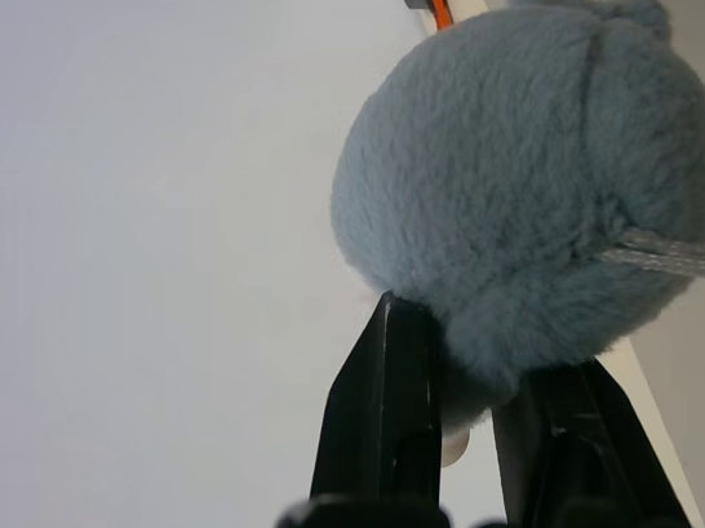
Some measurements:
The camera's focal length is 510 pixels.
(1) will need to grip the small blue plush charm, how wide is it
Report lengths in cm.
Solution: approx. 5.7 cm
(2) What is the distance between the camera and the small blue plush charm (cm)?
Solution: approx. 6.7 cm
